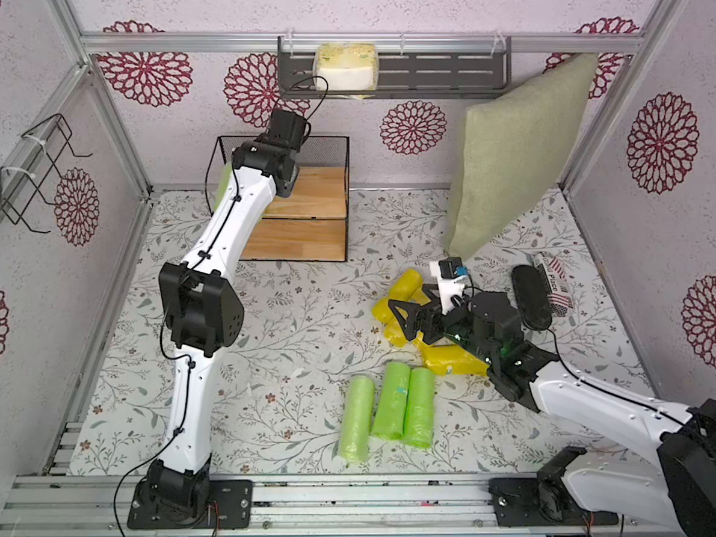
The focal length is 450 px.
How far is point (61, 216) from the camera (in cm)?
91.7
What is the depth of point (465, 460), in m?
0.807
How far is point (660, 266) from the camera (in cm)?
93.9
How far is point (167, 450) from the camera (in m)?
0.647
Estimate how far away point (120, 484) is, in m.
0.695
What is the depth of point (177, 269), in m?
0.581
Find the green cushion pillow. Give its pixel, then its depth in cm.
(517, 141), 85.9 cm
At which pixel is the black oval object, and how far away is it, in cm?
(535, 278), 103.3 cm
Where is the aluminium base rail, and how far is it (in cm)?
(280, 504), 76.7 cm
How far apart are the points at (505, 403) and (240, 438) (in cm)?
50.5
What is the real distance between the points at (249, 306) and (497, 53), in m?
0.765
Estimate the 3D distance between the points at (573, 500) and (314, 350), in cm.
50.3
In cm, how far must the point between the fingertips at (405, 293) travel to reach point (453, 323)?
12.8
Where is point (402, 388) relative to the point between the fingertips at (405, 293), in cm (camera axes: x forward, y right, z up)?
0.6, -0.5, -18.0
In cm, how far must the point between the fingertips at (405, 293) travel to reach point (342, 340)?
20.0
